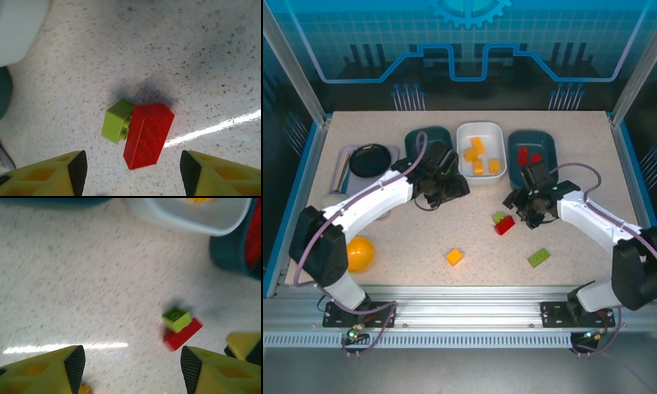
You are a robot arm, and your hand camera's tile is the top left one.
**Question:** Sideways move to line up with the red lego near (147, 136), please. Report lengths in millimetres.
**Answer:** Measured left/right from the fingertips, the red lego near (147, 136) sits 13 mm right.

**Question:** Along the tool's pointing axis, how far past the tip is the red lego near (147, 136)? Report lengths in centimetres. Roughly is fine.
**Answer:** Along the gripper's pointing direction, the red lego near (147, 136) lies ahead of the fingertips by 5 cm.

